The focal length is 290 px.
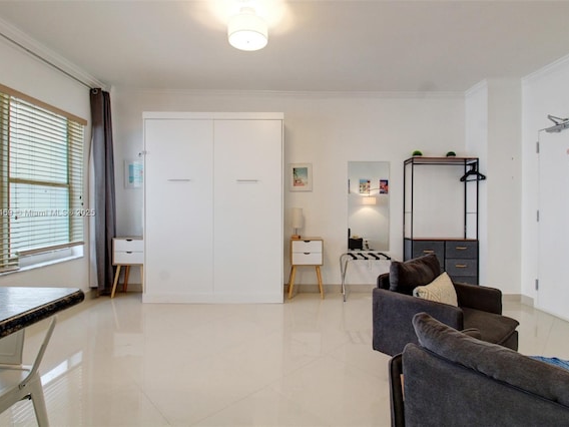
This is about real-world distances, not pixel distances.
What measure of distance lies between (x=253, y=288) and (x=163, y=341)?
1.26m

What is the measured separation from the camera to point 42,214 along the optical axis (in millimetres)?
3105

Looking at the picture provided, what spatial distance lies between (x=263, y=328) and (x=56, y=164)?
2.87 metres

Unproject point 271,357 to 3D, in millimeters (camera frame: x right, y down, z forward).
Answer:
(-99, 1144, 2343)

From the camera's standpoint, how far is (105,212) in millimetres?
3754

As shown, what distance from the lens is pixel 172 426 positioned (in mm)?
1606

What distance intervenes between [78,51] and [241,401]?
11.8 feet

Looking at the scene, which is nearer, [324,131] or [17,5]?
[17,5]

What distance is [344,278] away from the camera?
3.98m

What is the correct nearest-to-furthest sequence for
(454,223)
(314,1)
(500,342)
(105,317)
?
(500,342) < (314,1) < (105,317) < (454,223)

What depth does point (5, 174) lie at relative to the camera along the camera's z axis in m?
2.67

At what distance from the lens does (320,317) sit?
3.21 m

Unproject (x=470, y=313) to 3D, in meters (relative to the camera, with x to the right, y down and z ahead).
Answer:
(1.33, 0.71, 2.09)

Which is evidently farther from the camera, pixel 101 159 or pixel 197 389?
pixel 101 159

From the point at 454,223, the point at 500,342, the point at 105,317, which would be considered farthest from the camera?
the point at 454,223

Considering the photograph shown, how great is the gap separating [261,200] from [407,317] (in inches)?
86.3

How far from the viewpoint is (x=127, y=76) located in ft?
12.0

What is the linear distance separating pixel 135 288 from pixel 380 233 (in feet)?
11.4

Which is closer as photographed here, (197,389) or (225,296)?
(197,389)

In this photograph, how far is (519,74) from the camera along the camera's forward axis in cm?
351

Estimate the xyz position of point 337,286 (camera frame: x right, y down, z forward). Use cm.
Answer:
(74, 102, 412)

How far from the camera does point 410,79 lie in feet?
12.0

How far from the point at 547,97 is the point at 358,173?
2.24 metres
